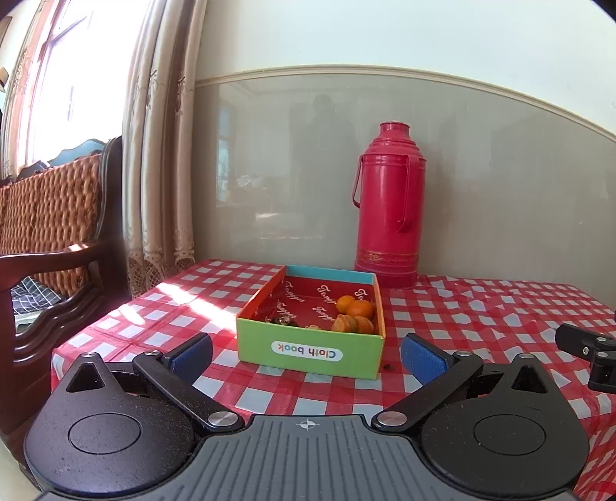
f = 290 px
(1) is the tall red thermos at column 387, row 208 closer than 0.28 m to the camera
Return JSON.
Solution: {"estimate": false}
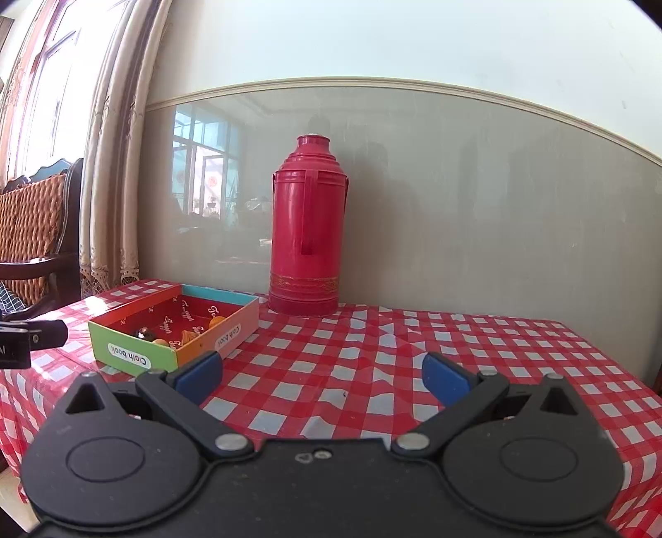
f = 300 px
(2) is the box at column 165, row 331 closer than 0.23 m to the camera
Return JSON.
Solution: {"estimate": false}
